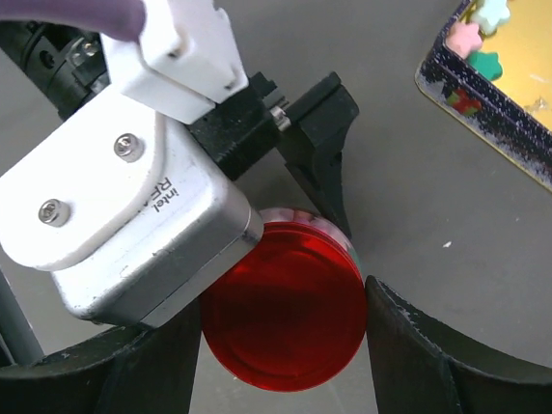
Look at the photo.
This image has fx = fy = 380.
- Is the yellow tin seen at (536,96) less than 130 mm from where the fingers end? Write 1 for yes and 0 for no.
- 0
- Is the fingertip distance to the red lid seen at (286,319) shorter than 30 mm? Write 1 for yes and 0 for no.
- 1
